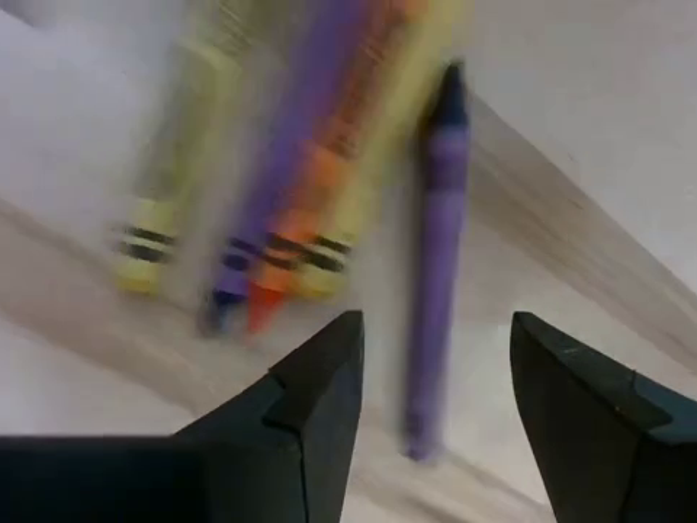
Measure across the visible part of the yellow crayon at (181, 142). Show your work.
Real span ≈ 1.1 cm
Opposite edges: (156, 135), (213, 152)
Span in the image = √((213 − 156)² + (152 − 135)²) = 59 px
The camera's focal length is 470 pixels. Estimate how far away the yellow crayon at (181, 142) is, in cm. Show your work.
Distance from the camera = focal length × real span ÷ span in the image = 470 × 1.1 ÷ 59 = 8.8 cm
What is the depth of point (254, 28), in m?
0.089
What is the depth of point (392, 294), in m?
0.111
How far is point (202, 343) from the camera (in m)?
0.108
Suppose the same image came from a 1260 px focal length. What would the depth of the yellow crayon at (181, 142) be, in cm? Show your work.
Distance from the camera = focal length × real span ÷ span in the image = 1260 × 1.1 ÷ 59 = 23.5 cm
